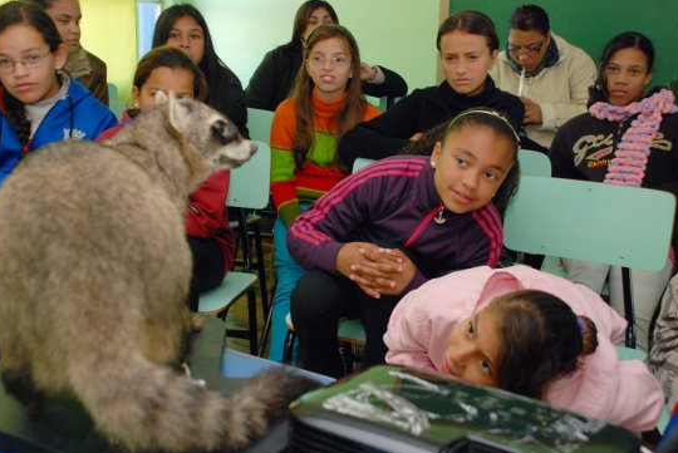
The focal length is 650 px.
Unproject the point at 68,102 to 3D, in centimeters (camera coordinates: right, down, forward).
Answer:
(-71, -33, 172)

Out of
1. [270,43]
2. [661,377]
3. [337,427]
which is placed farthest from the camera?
[270,43]

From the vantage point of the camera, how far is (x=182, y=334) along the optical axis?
2.36 feet

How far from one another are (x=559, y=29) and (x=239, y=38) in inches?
88.2

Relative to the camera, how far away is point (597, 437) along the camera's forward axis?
0.60 m

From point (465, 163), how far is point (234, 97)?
145cm

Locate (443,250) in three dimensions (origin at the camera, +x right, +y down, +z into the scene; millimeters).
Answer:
(251, 57, 1564)

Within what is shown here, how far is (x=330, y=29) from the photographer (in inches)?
97.7

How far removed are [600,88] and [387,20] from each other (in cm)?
205

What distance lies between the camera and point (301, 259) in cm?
160

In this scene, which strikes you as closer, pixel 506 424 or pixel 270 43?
pixel 506 424

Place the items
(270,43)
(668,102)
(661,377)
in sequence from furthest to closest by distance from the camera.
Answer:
(270,43), (668,102), (661,377)

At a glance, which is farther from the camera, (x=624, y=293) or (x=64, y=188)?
(x=624, y=293)

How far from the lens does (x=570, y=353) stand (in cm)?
88

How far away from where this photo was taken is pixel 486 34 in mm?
2097

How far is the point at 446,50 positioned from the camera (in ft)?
6.97

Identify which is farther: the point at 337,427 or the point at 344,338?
the point at 344,338

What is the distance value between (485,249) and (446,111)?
71cm

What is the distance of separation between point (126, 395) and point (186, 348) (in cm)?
20

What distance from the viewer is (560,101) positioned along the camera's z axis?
3.20m

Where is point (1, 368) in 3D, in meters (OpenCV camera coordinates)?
(-0.37, 0.15, 0.71)

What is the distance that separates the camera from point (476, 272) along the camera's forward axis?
3.77 feet

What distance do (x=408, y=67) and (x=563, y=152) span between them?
2029 mm
